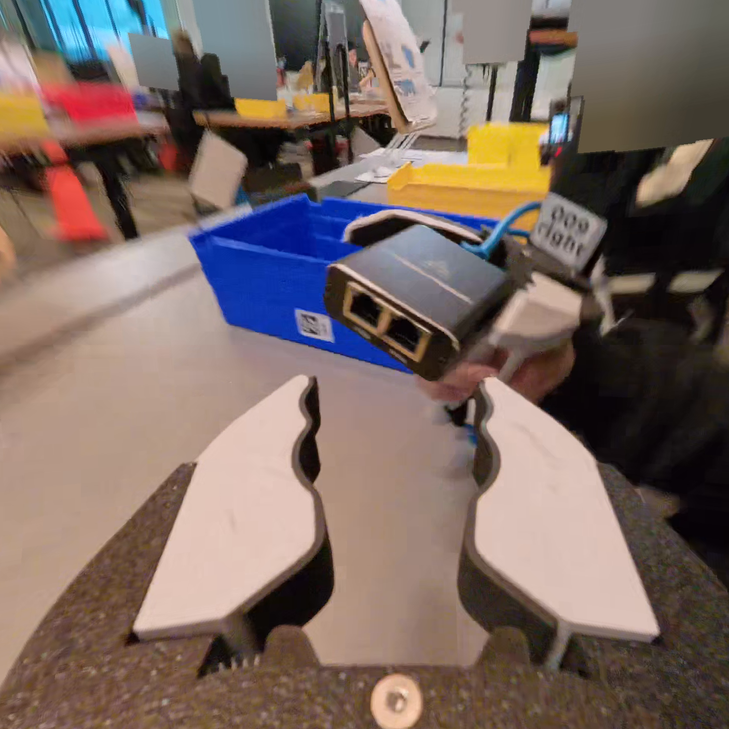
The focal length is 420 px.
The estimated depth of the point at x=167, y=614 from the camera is 6.0cm.
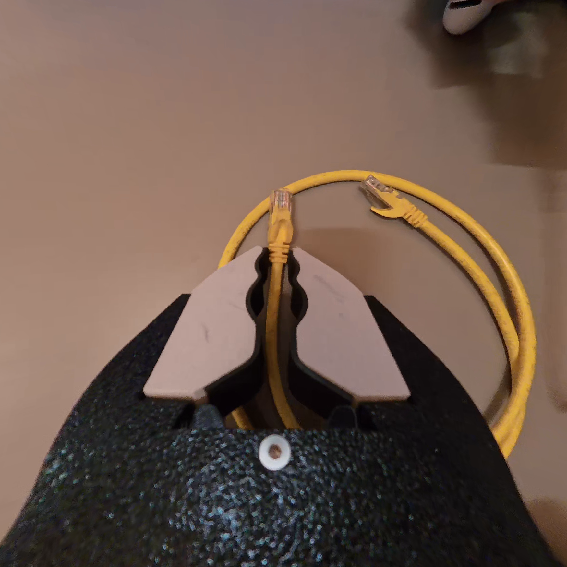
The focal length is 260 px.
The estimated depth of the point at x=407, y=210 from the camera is 14.4cm.
